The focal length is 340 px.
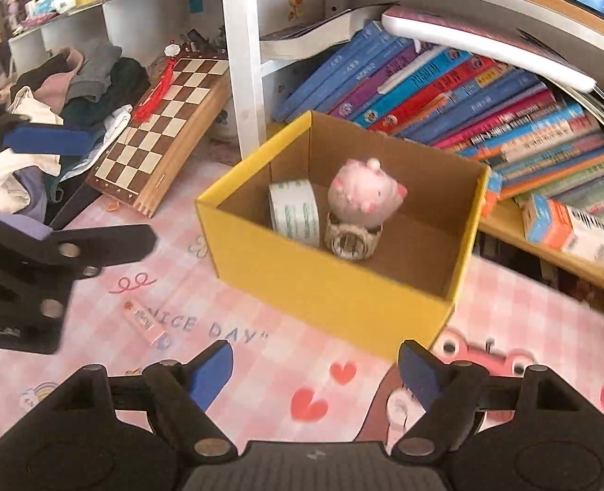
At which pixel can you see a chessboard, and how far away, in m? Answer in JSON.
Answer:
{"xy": [162, 115], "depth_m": 0.480}

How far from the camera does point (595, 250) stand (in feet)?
1.11

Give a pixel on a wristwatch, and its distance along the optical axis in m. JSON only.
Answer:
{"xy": [353, 239], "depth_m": 0.389}

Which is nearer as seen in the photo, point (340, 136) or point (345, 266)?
point (345, 266)

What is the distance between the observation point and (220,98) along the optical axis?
498 millimetres

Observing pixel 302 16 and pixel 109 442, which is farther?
pixel 302 16

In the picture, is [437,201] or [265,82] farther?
[265,82]

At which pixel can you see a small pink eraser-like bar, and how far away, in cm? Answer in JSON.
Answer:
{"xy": [145, 321], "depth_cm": 33.8}

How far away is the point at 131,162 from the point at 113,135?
0.08 m

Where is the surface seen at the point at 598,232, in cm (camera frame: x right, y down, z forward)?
(39.1, -2.3, 33.6)

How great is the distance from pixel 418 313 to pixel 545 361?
21.3 centimetres

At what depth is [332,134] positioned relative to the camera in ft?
1.43

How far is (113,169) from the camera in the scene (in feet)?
1.54

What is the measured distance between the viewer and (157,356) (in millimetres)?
329

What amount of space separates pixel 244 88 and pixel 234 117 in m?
0.14

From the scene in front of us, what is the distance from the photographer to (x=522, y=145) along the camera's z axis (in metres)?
0.37

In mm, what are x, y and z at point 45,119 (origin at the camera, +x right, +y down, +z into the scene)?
(-414, -208, 421)

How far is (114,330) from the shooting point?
1.144ft

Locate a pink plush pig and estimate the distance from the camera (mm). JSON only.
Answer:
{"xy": [365, 197], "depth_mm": 341}

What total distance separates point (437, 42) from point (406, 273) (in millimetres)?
260

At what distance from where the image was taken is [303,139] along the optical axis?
445 mm

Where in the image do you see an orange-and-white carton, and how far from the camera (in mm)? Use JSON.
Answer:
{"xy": [569, 230], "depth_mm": 341}
